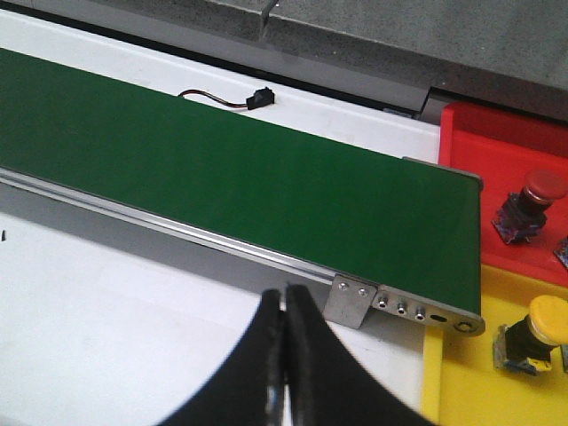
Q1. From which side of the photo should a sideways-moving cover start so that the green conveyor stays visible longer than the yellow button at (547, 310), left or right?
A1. Right.

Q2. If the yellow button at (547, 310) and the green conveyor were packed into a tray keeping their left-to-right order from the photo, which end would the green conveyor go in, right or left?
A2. Left.

